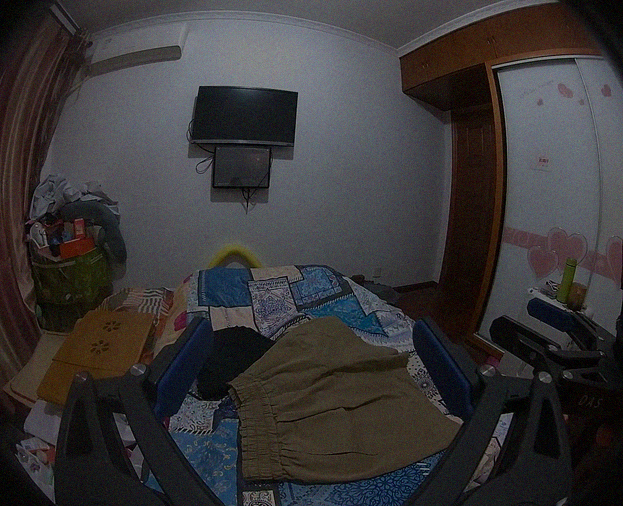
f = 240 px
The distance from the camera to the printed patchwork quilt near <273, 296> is 0.93 meters.
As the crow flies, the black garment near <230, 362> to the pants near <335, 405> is 0.35 meters.
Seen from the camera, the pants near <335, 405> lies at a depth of 0.33 meters.
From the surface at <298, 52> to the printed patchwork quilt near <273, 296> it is 1.88 meters.
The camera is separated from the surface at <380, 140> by 1.89 meters.
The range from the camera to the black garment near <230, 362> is 0.56 meters.
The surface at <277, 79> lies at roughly 1.48 meters from the camera.
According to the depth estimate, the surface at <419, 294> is 2.34 meters from the camera.
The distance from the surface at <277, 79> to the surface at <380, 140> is 1.02 meters.
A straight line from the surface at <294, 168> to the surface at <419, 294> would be 1.77 meters long.
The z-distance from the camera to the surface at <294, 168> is 1.70 meters.
